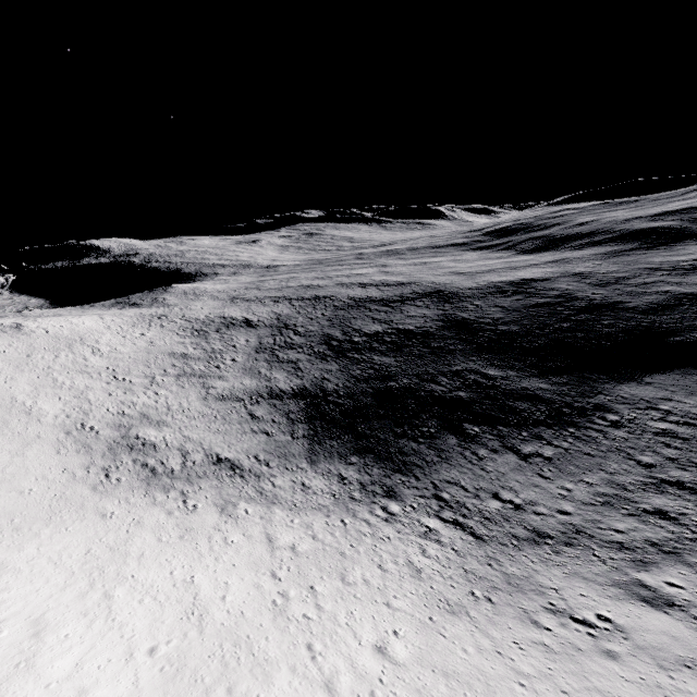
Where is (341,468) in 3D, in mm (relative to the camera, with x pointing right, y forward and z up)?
(-715, 35188, -12151)

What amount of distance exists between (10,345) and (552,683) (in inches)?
2572

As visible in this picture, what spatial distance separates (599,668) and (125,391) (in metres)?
49.7

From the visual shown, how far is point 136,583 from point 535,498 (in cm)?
2812

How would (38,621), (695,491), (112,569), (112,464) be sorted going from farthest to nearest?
(112,464)
(695,491)
(112,569)
(38,621)

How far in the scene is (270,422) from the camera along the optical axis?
139ft

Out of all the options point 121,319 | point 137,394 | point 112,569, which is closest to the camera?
point 112,569

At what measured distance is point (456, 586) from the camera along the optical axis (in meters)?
21.2

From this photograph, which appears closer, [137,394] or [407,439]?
[407,439]

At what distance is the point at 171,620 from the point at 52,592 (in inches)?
298

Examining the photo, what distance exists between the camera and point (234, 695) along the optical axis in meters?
14.7

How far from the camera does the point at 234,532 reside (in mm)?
27000

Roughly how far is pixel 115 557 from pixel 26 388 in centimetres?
2868

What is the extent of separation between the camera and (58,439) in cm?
3441

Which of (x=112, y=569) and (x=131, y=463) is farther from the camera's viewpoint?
(x=131, y=463)

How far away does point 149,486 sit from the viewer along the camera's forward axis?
103ft

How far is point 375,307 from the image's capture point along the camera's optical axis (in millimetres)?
75562

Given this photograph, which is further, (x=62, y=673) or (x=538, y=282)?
(x=538, y=282)

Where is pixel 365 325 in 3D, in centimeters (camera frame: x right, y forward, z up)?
(325, 6706, 451)

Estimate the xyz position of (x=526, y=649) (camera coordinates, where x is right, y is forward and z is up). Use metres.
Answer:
(8.65, 16.94, -14.64)

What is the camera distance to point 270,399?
152ft

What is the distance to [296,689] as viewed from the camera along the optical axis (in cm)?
1508

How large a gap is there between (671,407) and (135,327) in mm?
78191
